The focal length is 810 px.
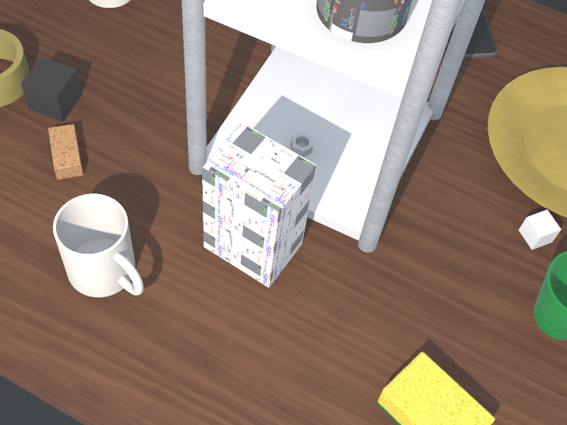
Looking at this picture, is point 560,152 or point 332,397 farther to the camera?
point 560,152

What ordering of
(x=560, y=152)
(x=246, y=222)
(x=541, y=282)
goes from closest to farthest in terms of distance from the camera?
1. (x=246, y=222)
2. (x=541, y=282)
3. (x=560, y=152)

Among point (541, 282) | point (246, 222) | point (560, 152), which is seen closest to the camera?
point (246, 222)

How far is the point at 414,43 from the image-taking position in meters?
0.753

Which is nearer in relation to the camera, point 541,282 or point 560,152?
point 541,282

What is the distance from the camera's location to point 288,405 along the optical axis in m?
0.845

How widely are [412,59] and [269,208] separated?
19.5 centimetres

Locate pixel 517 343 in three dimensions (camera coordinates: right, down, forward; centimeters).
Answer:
(26.2, 14.6, 90.3)

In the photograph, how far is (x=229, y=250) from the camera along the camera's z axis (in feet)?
2.963

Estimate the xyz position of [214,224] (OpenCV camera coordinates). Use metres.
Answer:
(-0.075, 0.013, 0.878)

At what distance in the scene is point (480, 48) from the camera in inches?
44.49

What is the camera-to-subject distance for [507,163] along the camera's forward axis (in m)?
1.013

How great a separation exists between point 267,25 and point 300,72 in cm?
32.1

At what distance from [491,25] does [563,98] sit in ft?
0.520

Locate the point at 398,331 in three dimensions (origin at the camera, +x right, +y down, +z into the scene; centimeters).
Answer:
(12.8, 13.2, 90.0)

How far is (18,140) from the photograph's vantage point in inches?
39.31

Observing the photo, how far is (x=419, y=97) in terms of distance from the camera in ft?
2.339

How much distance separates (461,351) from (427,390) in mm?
90

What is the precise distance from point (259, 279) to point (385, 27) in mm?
327

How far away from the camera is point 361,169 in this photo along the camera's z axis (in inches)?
39.11

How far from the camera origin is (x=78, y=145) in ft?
3.263

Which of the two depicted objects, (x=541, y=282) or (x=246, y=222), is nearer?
(x=246, y=222)

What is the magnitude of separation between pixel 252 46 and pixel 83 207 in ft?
1.222
